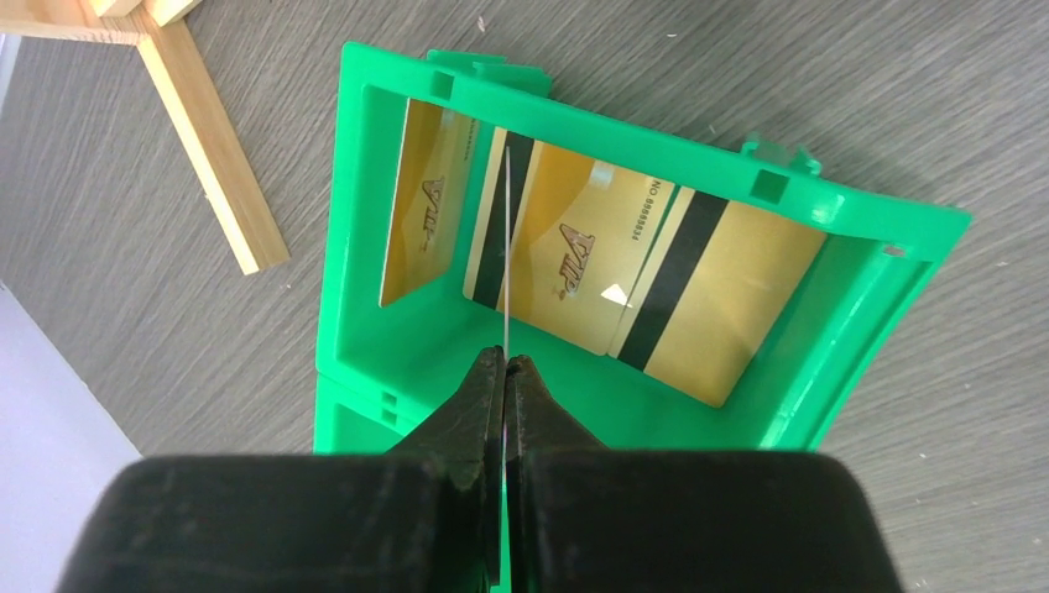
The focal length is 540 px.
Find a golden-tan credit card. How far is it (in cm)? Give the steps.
Pixel: (730, 260)
Edges: (647, 261), (773, 322)
Span in the image = sqrt((773 - 647)^2 + (322 - 261)^2) = 140 px
Actual span ≈ 5.3 cm
Depth = focal length * actual span / span in the image = 540 * 5.3 / 140 = 20.4 cm
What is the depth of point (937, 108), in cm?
16.7
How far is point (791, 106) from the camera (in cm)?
18.3
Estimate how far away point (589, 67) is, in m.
0.204
